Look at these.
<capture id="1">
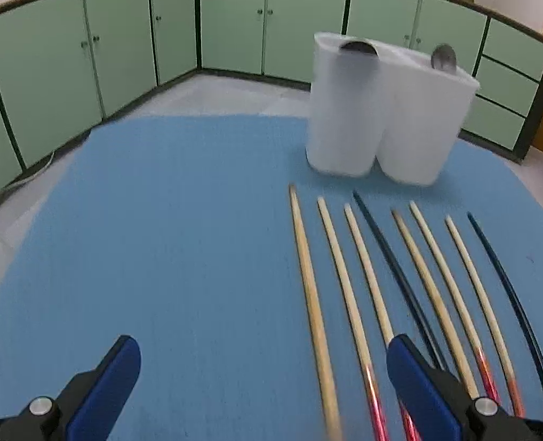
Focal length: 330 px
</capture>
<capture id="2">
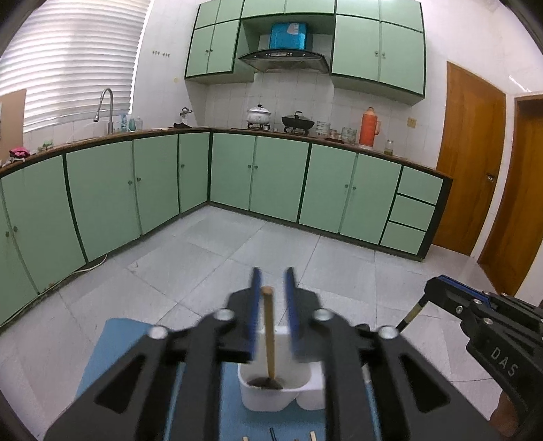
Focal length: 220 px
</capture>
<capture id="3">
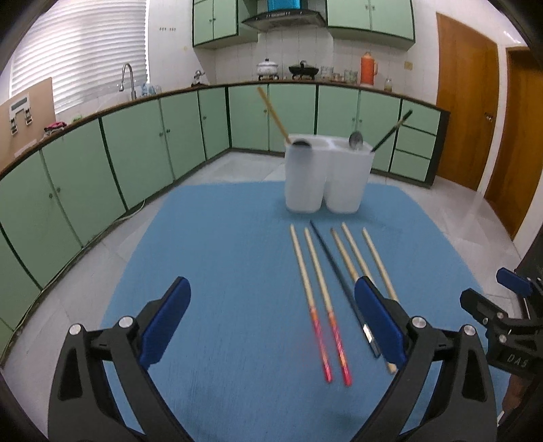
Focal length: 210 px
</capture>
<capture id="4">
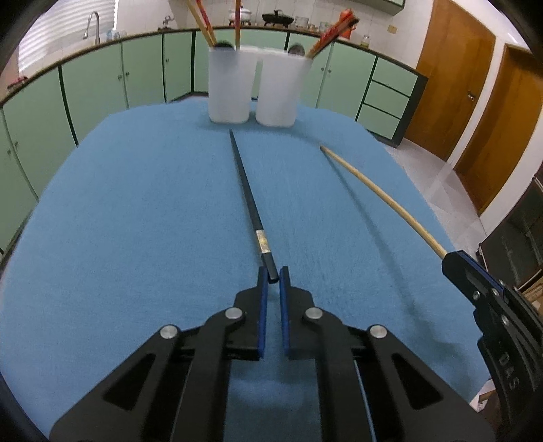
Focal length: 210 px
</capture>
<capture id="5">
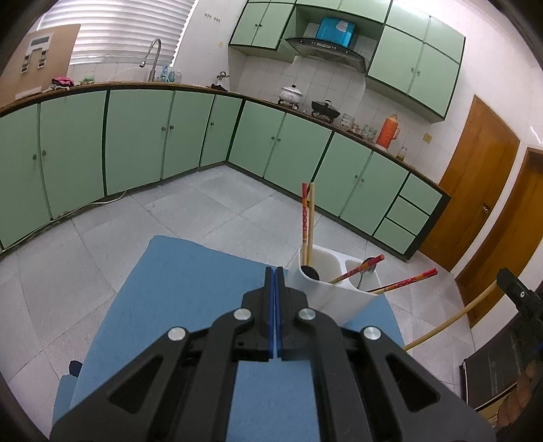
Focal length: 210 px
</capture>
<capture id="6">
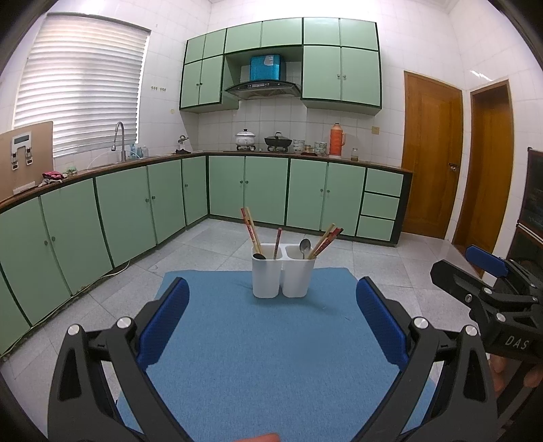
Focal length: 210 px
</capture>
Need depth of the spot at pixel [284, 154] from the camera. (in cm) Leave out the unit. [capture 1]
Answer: 33.2
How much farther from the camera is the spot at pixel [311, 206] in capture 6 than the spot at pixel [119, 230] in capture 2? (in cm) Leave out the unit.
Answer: 85.1
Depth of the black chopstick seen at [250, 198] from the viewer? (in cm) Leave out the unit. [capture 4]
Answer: 18.9
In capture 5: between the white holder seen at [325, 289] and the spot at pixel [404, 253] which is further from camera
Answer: spot at pixel [404, 253]
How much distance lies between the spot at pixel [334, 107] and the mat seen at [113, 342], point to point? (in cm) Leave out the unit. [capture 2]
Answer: 227.3
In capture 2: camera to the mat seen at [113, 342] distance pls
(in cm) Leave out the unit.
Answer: 24.5
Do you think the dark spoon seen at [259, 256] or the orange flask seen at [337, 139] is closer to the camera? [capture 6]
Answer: dark spoon
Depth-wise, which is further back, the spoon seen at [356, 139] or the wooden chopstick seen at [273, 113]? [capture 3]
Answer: spoon
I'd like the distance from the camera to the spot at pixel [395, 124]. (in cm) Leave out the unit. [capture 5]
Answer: 138.9
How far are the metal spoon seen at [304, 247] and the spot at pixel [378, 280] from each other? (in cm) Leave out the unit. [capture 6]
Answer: 119.2
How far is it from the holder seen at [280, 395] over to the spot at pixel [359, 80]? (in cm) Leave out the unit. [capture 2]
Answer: 185.9
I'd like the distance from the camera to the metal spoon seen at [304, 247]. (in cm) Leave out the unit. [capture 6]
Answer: 52.1
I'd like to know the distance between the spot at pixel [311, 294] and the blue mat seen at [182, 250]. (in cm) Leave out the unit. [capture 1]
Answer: 9.7
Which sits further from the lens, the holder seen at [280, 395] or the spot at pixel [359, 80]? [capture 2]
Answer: spot at pixel [359, 80]
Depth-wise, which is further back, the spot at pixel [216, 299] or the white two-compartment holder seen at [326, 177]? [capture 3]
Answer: white two-compartment holder seen at [326, 177]
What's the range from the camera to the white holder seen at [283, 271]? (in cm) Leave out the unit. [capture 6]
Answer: 48.2
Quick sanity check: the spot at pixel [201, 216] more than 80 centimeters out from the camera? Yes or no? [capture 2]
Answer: Yes.
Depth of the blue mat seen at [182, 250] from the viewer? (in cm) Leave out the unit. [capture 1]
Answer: 23.0
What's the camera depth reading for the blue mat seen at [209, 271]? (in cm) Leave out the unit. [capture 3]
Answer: 26.6
